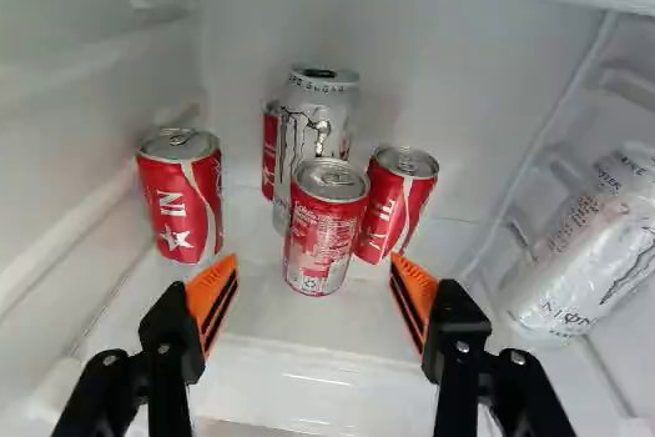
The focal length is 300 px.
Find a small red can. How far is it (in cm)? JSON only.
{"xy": [328, 190], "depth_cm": 20.2}
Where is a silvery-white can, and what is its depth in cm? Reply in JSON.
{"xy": [317, 99], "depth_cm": 21.7}
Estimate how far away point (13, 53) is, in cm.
12.7
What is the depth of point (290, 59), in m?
0.30
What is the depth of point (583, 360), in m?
0.24
